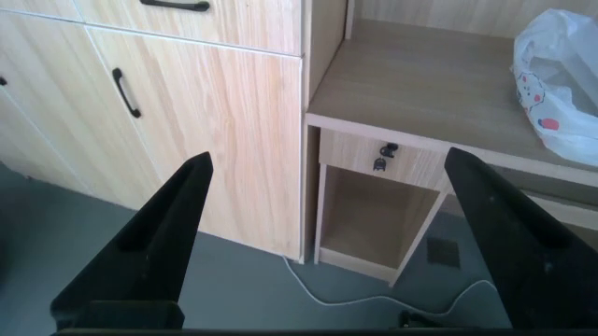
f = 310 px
How far back from the lens is point [433, 310]? Tell me briefly.

Around 38.3 in.

Give me the depth of point [415, 253]. Tell me briefly.

It's about 42.5 in away.

Depth estimate for point [520, 89], please. Tell me briefly.

It's about 20.9 in away.

Estimate the camera's range to point [414, 165]. Tell me briefly.

Depth: 23.3 in.

Is point [95, 213] further away from the camera than point [89, 133]?

Yes

Is point [390, 137] at less than 50 in from the camera?

Yes

If you stretched a string from point [520, 89] straight to point [89, 133], how long would it be? Tell me briefly.

It comes to 39.2 in.

